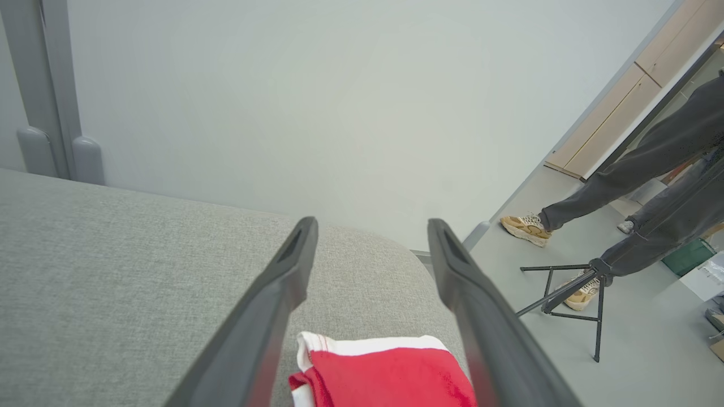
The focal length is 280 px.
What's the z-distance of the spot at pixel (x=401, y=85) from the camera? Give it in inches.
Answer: approximately 20.8 in
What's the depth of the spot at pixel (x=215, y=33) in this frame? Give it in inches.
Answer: approximately 16.0 in
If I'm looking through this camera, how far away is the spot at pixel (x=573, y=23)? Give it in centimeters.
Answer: approximately 53.8 cm
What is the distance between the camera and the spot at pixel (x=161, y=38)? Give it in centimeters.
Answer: approximately 39.3 cm
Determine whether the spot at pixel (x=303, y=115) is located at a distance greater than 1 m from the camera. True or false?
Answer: false
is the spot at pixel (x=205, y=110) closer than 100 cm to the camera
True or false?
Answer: true
